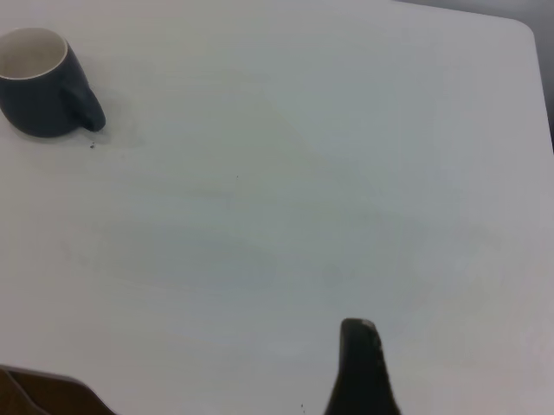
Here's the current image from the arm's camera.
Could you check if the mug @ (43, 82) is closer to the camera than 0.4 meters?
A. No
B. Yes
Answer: A. No
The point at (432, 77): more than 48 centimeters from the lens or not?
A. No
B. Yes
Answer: B. Yes
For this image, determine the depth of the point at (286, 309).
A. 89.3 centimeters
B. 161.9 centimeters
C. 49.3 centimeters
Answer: C. 49.3 centimeters
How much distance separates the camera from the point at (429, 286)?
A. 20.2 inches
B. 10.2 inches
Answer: A. 20.2 inches
